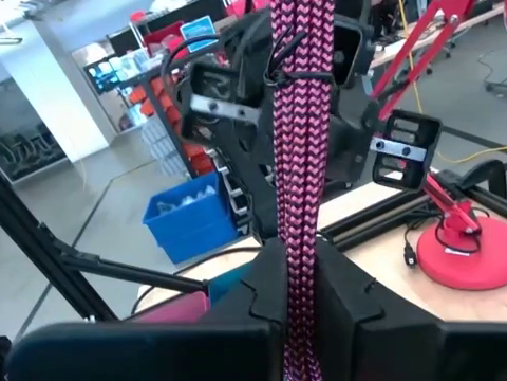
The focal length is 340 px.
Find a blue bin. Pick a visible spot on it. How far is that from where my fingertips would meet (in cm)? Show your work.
Where the fingertips would meet: pixel (292, 250), depth ~ 10.9 cm
Blue bin: pixel (192, 229), depth ~ 228.7 cm
Forward = object depth - fingertip depth = 228.7 - 10.9 = 217.8 cm
Right of the fingertips ~ -45.5 cm
Down from the fingertips ~ 22.7 cm
Distance = sqrt(forward**2 + right**2 + down**2) = sqrt(217.8**2 + (-45.5)**2 + 22.7**2) = 223.7 cm
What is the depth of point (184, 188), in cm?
255.2
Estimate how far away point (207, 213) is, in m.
2.247
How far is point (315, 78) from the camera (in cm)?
8.1
